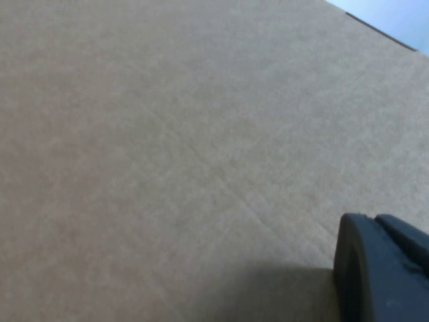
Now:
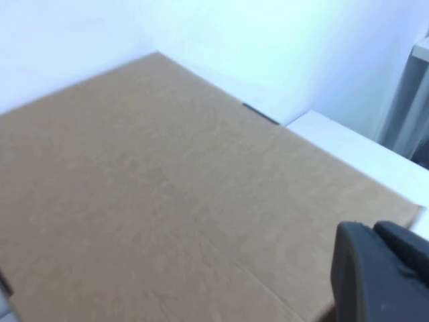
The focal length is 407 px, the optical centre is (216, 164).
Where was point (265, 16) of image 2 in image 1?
out of view
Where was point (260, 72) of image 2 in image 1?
out of view
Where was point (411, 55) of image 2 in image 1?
out of view
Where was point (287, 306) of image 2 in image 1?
out of view
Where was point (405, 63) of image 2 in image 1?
out of view
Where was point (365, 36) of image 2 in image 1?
out of view
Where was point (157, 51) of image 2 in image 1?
out of view
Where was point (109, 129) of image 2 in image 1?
out of view
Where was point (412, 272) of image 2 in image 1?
on the gripper
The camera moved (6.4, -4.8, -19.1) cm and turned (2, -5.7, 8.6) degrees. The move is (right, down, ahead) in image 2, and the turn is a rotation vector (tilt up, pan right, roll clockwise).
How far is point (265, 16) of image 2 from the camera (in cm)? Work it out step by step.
In image 1: out of view, so can't triangulate
Depth ≈ 60.8 cm
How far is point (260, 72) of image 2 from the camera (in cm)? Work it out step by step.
In image 1: out of view, so can't triangulate
Depth ≈ 67.6 cm
